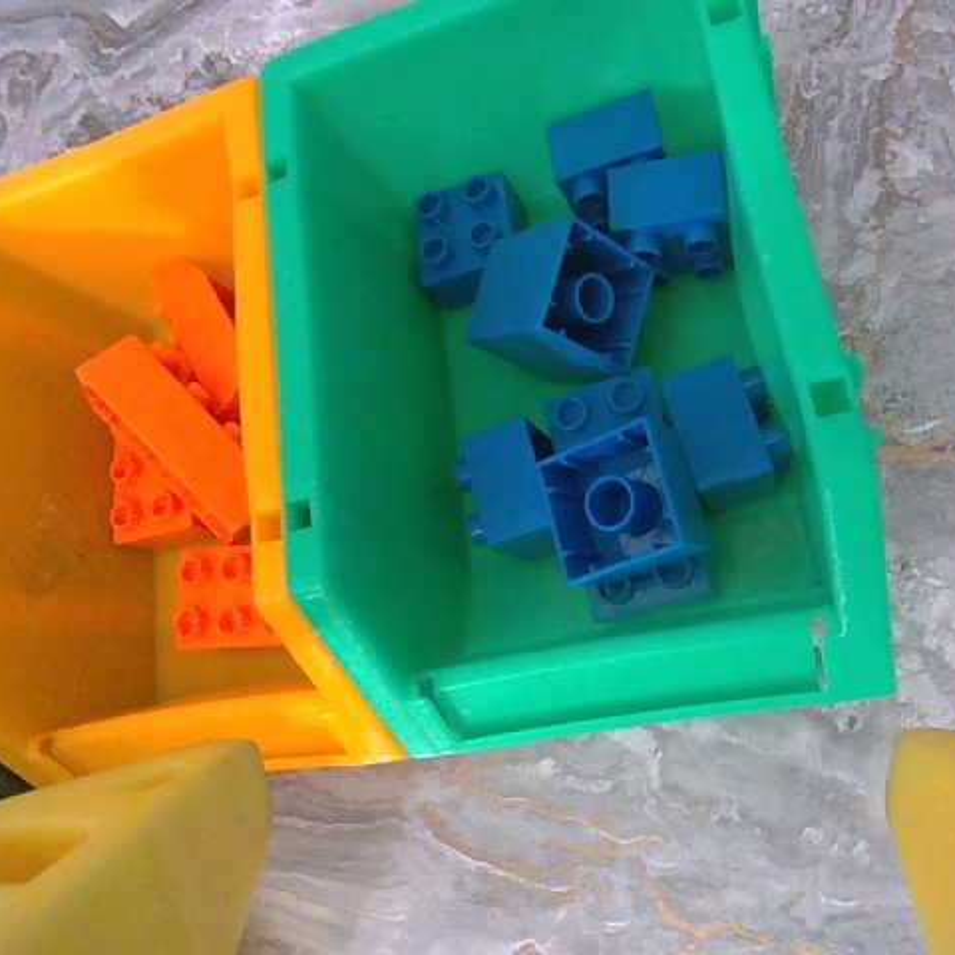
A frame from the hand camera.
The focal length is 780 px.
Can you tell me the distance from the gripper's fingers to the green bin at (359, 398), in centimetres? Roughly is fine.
13 centimetres.
